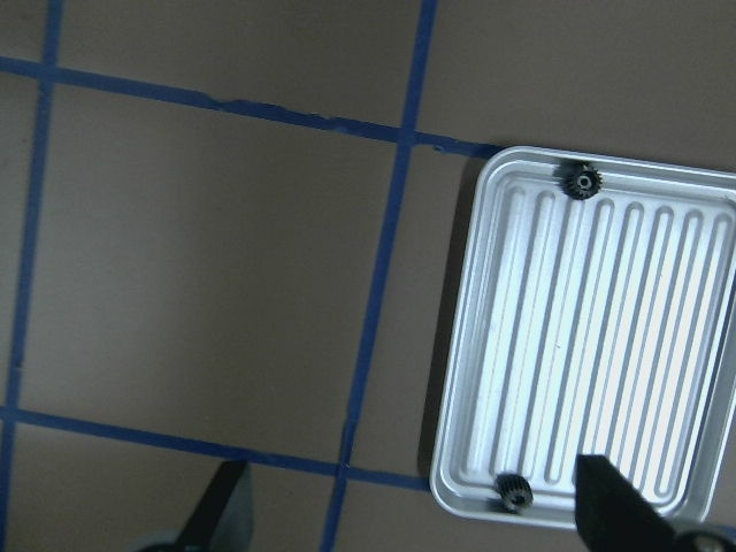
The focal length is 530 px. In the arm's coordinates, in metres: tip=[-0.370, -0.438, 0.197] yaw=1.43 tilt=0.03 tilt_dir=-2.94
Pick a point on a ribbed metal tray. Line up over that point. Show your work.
Ribbed metal tray: pixel (591, 345)
Spot straight below the gripper: (391, 333)
Offset right in the picture: about 0.138 m
Offset up in the picture: about -0.012 m
Picture right, in the arm's axes = (cos(yaw), sin(yaw)) = (cos(1.43), sin(1.43)) = (0.140, 0.990)
Picture up, in the arm's axes = (-sin(yaw), cos(yaw)) = (-0.990, 0.140)
Move = offset right * picture right + offset up * picture up = 0.138 * (0.140, 0.990) + (-0.012) * (-0.990, 0.140) = (0.031, 0.135) m
Target = tip + move = (-0.370, -0.438) + (0.031, 0.135) = (-0.339, -0.303) m
Length of the move = sqrt(0.031^2 + 0.135^2) = 0.139 m
Already lined up (within 0.02 m)? 0.139 >= 0.02, so no
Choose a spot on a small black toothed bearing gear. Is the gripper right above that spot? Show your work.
Small black toothed bearing gear: pixel (581, 184)
Spot straight below the gripper: (391, 333)
Offset right in the picture: about 0.125 m
Offset up in the picture: about 0.097 m
Picture right, in the arm's axes = (cos(yaw), sin(yaw)) = (cos(1.43), sin(1.43)) = (0.140, 0.990)
Picture up, in the arm's axes = (-sin(yaw), cos(yaw)) = (-0.990, 0.140)
Move = offset right * picture right + offset up * picture up = 0.125 * (0.140, 0.990) + 0.097 * (-0.990, 0.140) = (-0.079, 0.137) m
Target = tip + move = (-0.370, -0.438) + (-0.079, 0.137) = (-0.449, -0.301) m
Length of the move = sqrt((-0.079)^2 + 0.137^2) = 0.158 m
Lined up (within 0.02 m)? 0.158 >= 0.02, so no
